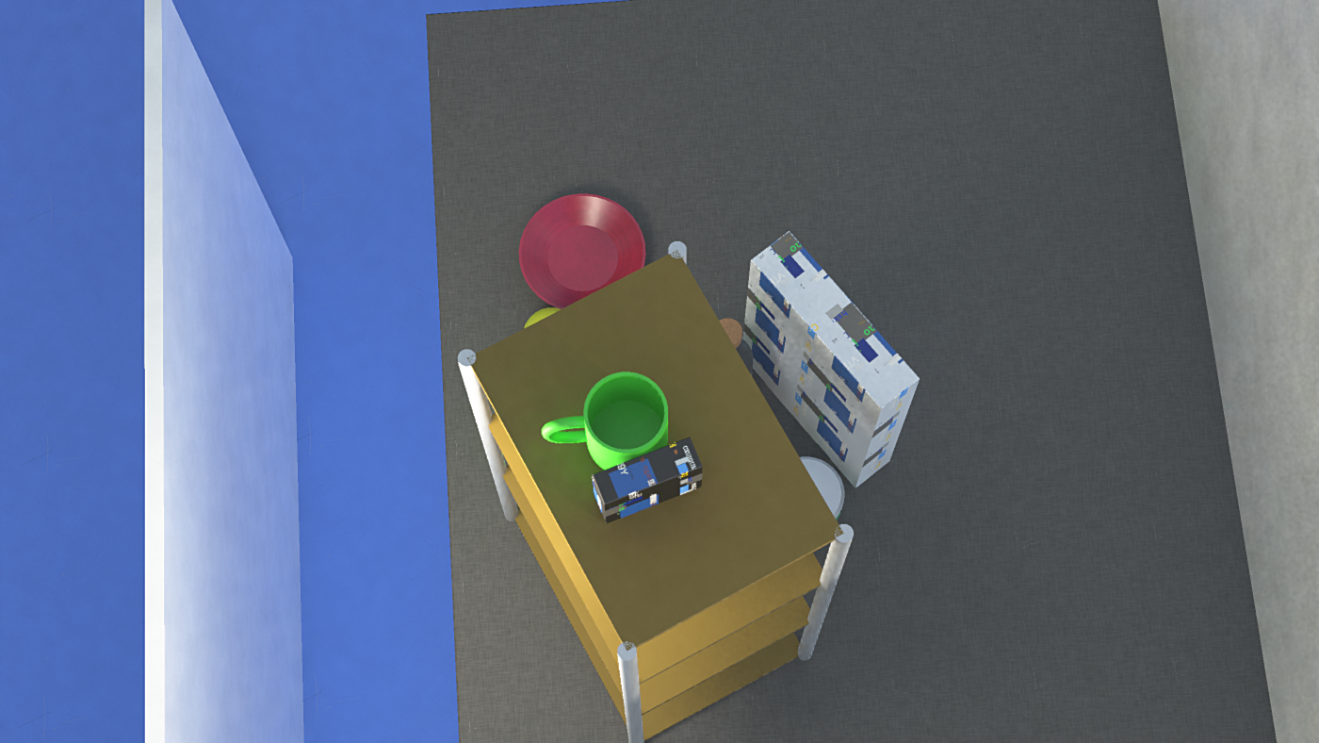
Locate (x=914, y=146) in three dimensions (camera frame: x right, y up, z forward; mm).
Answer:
(302, 267, 2554)

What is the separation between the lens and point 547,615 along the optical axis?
238.4cm

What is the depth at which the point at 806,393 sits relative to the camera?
2.335m

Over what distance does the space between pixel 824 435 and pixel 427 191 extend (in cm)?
120.9

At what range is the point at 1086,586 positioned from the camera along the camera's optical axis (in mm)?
2391

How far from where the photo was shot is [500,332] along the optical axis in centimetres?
248.5

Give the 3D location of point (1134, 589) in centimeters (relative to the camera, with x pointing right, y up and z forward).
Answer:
(52.8, -24.2, 239.0)

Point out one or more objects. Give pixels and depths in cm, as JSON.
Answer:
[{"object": "box", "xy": [825, 360], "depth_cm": 218.7}]

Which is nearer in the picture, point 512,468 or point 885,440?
point 512,468

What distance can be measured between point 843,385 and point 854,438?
0.391 ft

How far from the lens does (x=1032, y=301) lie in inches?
98.18

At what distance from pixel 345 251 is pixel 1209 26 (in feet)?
4.876

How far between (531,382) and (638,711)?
386 millimetres

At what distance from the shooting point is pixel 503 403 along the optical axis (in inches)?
73.51

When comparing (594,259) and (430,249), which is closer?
(594,259)

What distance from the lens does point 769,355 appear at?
2367 mm

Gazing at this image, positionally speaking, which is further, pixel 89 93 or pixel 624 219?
pixel 89 93

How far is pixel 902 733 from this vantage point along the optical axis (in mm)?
2343
